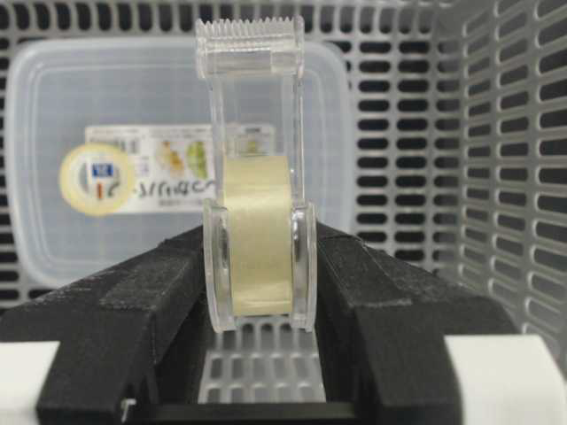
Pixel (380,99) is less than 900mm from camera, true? yes
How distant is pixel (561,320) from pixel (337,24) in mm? 255mm
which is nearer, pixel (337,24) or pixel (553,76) pixel (553,76)
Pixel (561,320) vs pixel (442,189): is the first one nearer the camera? yes
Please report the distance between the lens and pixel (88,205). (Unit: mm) 339mm
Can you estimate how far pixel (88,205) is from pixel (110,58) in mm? 90mm
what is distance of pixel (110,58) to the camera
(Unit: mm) 340mm
